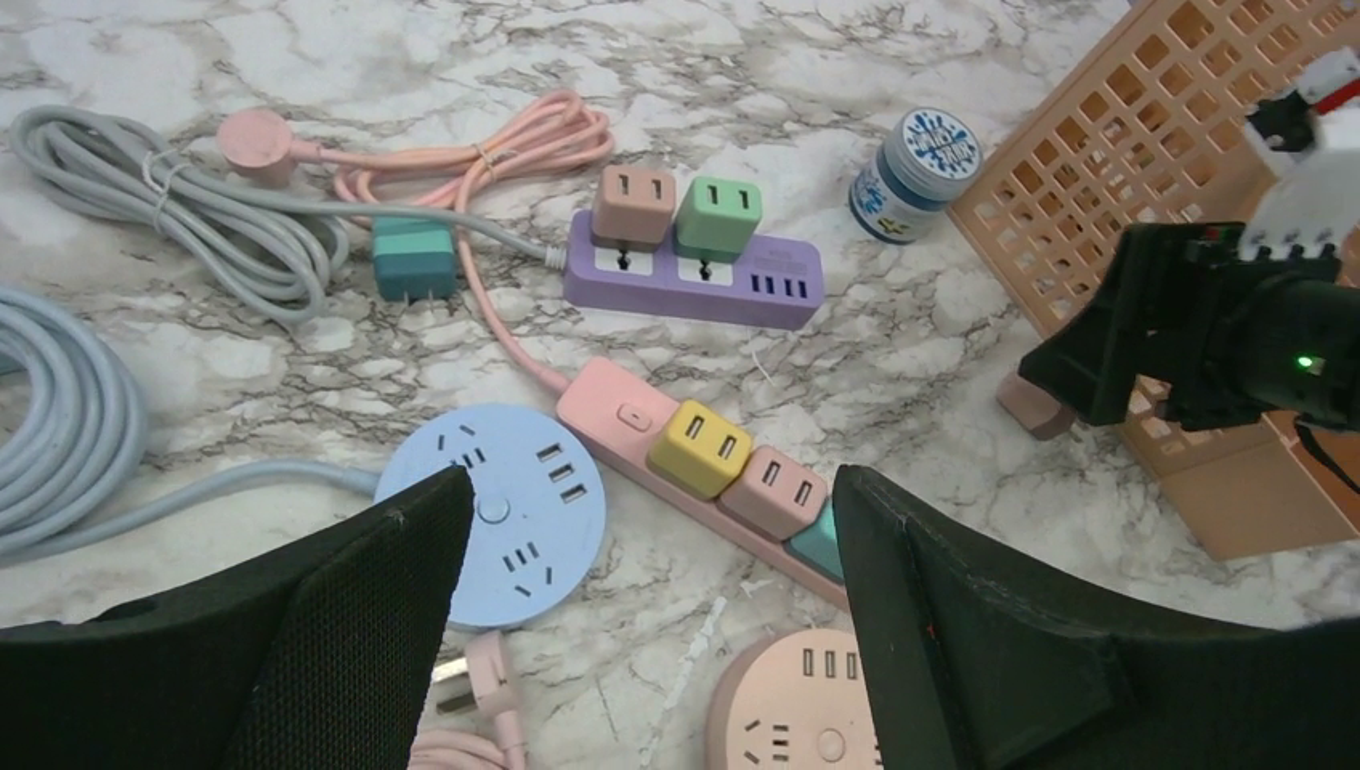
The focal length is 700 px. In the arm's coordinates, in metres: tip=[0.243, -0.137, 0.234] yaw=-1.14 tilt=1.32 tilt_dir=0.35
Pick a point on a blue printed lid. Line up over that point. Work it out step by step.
Blue printed lid: pixel (918, 153)
Going straight down, the gripper lands at: (552, 605)
Offset right in the image ≈ 0.211 m
Offset up in the image ≈ 0.283 m
Image right, in the arm's axes = (cos(yaw), sin(yaw)) = (cos(-1.14), sin(-1.14)) = (0.418, -0.909)
Image up, in the arm's axes = (-sin(yaw), cos(yaw)) = (0.909, 0.418)
Move = offset right * image right + offset up * image up = 0.211 * (0.418, -0.909) + 0.283 * (0.909, 0.418) = (0.345, -0.074) m
Target = tip + move = (0.243, -0.137) + (0.345, -0.074) = (0.588, -0.211) m
Length of the move = sqrt(0.345^2 + (-0.074)^2) = 0.353 m
Lined up before moving (within 0.02 m)? 0.353 >= 0.02, so no
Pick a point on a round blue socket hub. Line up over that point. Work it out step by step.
Round blue socket hub: pixel (497, 506)
Going straight down, the gripper lands at: (552, 605)
Offset right in the image ≈ -0.029 m
Offset up in the image ≈ 0.044 m
Image right, in the arm's axes = (cos(yaw), sin(yaw)) = (cos(-1.14), sin(-1.14)) = (0.418, -0.909)
Image up, in the arm's axes = (-sin(yaw), cos(yaw)) = (0.909, 0.418)
Move = offset right * image right + offset up * image up = -0.029 * (0.418, -0.909) + 0.044 * (0.909, 0.418) = (0.028, 0.045) m
Target = tip + move = (0.243, -0.137) + (0.028, 0.045) = (0.271, -0.092) m
Length of the move = sqrt(0.028^2 + 0.045^2) = 0.053 m
Lined up before moving (within 0.02 m)? 0.053 >= 0.02, so no
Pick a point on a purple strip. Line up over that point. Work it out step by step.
Purple strip: pixel (693, 273)
Going straight down, the gripper lands at: (552, 605)
Offset right in the image ≈ 0.069 m
Offset up in the image ≈ 0.191 m
Image right, in the arm's axes = (cos(yaw), sin(yaw)) = (cos(-1.14), sin(-1.14)) = (0.418, -0.909)
Image up, in the arm's axes = (-sin(yaw), cos(yaw)) = (0.909, 0.418)
Move = offset right * image right + offset up * image up = 0.069 * (0.418, -0.909) + 0.191 * (0.909, 0.418) = (0.202, 0.017) m
Target = tip + move = (0.243, -0.137) + (0.202, 0.017) = (0.445, -0.120) m
Length of the move = sqrt(0.202^2 + 0.017^2) = 0.203 m
Lined up before moving (within 0.02 m)? 0.203 >= 0.02, so no
